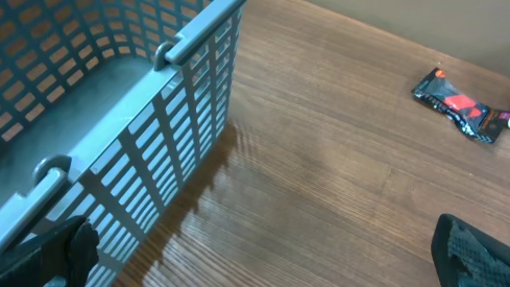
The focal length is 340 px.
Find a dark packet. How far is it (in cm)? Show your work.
Location: (480, 120)
Edges: (421, 82), (499, 131)
Apparent size = sqrt((499 - 421)**2 + (131 - 82)**2) = 92 px
Real size ~ 13.8 cm
Depth = focal length * real size / apparent size = 340 * 13.8 / 92 = 51.0 cm
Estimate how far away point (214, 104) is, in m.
0.376
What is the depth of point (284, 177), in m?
0.477
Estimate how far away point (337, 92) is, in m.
0.569
